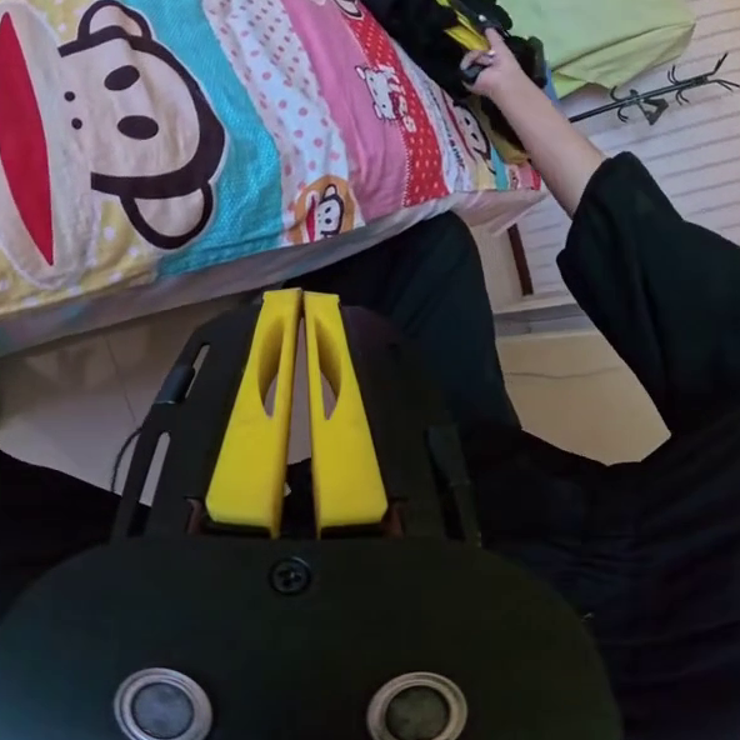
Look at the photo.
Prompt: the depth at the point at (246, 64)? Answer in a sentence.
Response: From the viewpoint of this photo, the point at (246, 64) is 0.208 m away.

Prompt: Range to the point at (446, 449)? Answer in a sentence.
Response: The z-distance from the camera to the point at (446, 449) is 0.081 m.

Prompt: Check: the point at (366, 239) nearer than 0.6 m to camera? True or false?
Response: true

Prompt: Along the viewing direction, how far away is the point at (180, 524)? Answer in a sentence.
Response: The distance between the camera and the point at (180, 524) comes out to 0.059 m.

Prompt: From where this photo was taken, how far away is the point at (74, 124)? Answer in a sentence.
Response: The camera sees the point at (74, 124) at a depth of 0.118 m.

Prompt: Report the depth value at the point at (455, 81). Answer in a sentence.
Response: The point at (455, 81) lies at roughly 0.465 m from the camera.

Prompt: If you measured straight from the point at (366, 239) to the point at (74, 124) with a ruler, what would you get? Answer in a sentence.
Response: The estimated distance from the point at (74, 124) to the point at (366, 239) is 0.347 m.

